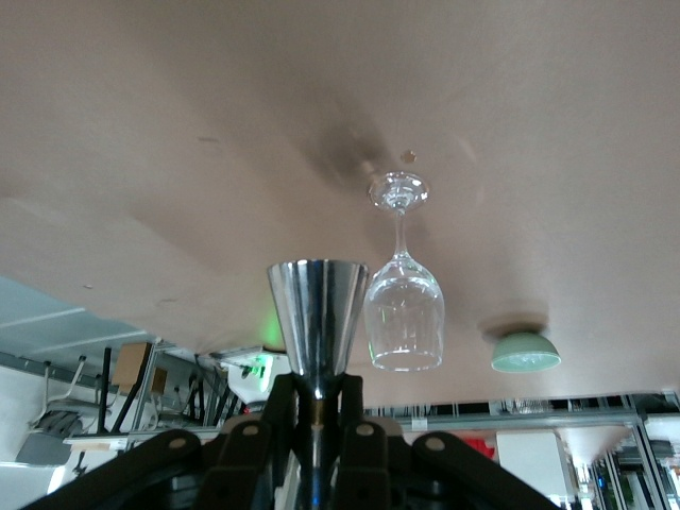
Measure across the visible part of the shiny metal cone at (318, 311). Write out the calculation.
Physical size: about 4.9 cm
Edges: (318, 260), (318, 398)
Size in the image = 398 - 260 = 138 px
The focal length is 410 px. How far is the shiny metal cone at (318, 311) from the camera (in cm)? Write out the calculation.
Distance = focal length * physical size / size in the image = 410 * 4.9 / 138 = 14.6 cm
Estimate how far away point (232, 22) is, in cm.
30.5
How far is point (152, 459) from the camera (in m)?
0.107
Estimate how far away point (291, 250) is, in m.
0.588
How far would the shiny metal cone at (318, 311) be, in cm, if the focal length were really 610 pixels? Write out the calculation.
Distance = focal length * physical size / size in the image = 610 * 4.9 / 138 = 21.7 cm
